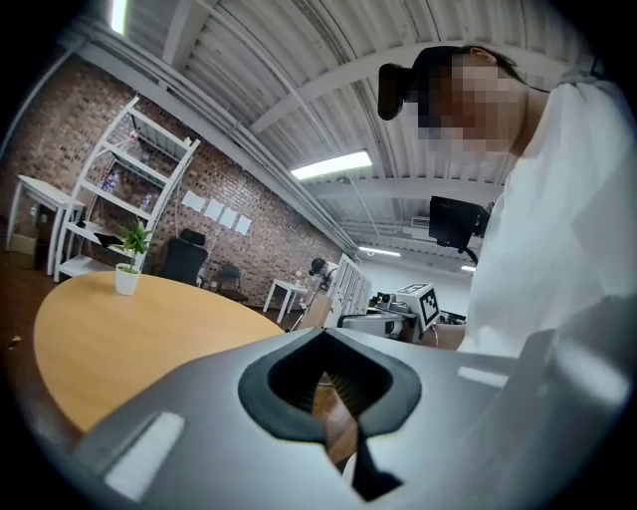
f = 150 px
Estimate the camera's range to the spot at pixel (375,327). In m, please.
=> About 0.198 m from the camera.
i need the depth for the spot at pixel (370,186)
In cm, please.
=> Depth: 234.5 cm.
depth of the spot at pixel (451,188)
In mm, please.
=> I'd estimate 1598 mm.
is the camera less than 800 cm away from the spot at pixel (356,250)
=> Yes
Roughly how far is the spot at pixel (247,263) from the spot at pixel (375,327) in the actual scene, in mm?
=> That's roughly 2865 mm.
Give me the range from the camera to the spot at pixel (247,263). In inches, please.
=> Its depth is about 104.8 in.
